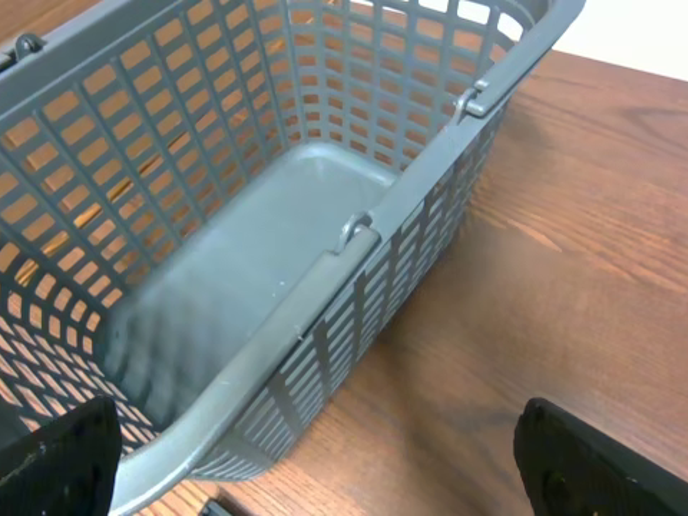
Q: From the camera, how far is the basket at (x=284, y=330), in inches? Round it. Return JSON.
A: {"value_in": 7}
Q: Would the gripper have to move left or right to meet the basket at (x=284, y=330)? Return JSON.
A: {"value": "left"}
